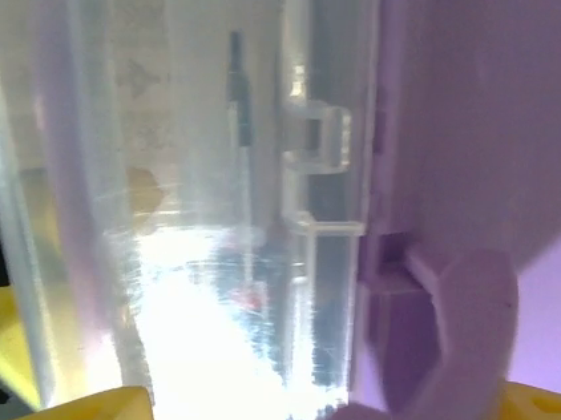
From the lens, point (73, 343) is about 0.102 meters away.
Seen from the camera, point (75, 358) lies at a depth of 0.103 meters.
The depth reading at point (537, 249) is 0.115 meters.
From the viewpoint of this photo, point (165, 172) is 0.089 meters away.
